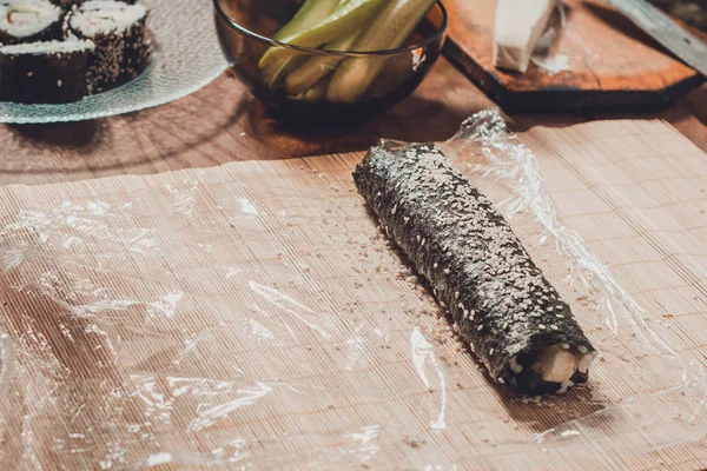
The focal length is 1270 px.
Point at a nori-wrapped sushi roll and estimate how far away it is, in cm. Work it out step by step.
Pixel: (476, 270)
Endpoints: (377, 147), (570, 385)
Span in pixels = √((570 − 377)² + (385 − 147)²) = 306 px
Physical span ≈ 15.5 cm
Depth = focal length × physical span ÷ span in pixels = 1270 × 15.5 ÷ 306 = 64.3 cm
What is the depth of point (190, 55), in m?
0.810
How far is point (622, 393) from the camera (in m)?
0.622
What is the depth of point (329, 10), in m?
0.780
